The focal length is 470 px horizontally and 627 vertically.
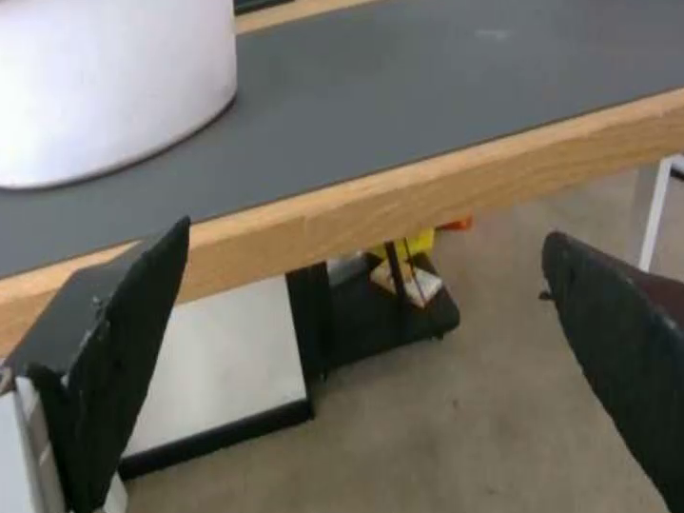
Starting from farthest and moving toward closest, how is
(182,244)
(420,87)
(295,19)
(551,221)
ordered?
(551,221)
(295,19)
(420,87)
(182,244)

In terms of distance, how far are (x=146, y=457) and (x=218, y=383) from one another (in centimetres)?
23.7

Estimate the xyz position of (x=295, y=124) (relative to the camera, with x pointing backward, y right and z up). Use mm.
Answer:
(-313, -32, 67)

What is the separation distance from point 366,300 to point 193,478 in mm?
591

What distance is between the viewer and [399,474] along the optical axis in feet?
3.398

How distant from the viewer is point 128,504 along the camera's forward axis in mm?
1112

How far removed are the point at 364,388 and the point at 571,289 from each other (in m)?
1.138

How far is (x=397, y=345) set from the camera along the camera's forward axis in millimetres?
1259

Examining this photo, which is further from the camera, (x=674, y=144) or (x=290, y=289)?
(x=290, y=289)

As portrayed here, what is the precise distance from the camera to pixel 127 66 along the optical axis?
0.883 ft

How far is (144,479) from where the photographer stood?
116.0cm

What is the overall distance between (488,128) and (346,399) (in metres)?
1.010

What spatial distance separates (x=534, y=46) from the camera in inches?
13.83

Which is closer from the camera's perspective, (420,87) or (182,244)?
(182,244)

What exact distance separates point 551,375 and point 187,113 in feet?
3.585

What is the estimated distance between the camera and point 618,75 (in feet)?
0.944

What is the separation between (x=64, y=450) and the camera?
7.7 centimetres

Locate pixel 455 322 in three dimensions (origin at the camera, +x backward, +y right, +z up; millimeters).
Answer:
(-1292, 310, -135)

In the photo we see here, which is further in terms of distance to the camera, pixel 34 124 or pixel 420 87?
pixel 420 87

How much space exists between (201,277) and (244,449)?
1.017m

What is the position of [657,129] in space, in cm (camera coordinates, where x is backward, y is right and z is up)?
(-25.9, 17.4, 5.2)

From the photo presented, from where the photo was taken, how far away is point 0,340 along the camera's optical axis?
0.220 metres

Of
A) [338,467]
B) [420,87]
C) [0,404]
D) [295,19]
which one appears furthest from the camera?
[338,467]
